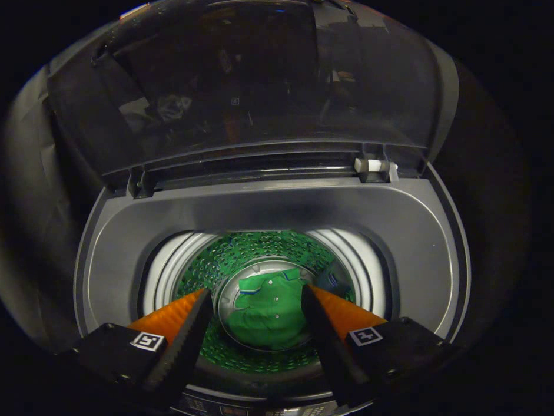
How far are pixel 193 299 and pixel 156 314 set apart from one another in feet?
0.120

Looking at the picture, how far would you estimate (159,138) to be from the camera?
0.156m

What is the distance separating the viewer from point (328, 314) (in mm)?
101

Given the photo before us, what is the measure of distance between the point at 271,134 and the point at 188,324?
7.28 inches

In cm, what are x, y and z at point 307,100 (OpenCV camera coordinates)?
(3.0, -10.9, 14.1)

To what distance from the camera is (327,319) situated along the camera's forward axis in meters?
0.095

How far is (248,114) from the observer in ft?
0.490

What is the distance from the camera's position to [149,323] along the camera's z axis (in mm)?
72

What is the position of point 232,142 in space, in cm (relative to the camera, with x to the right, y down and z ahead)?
(-4.1, -7.2, 16.8)

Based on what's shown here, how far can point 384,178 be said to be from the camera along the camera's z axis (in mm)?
153

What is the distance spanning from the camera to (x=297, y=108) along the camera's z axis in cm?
14.7

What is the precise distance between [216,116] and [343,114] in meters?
0.118

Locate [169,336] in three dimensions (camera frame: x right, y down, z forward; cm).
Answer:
(-5.5, 8.0, 6.5)

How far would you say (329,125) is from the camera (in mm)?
159

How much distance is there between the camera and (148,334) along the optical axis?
0.185 feet
